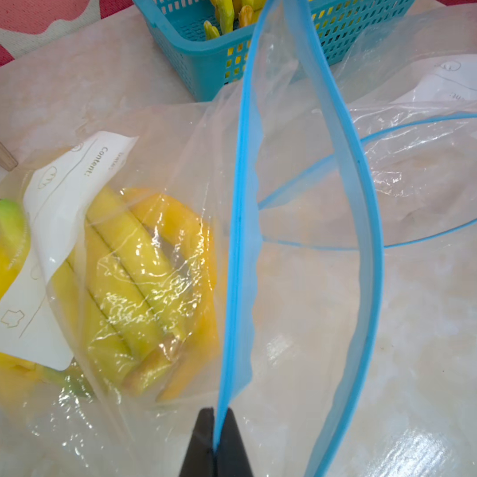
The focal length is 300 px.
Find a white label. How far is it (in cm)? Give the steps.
Position in the image: (21, 333)
Edges: (23, 359), (89, 138)
Apparent size = √((89 − 23)² + (359 − 138)²) = 231 px
Actual size ≈ 14.3 cm
Depth = focal length × actual size / apparent size = 300 × 14.3 / 231 = 18.6 cm
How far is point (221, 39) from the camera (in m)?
0.263
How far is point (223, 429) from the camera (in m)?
0.082
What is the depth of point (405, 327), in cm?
25.8
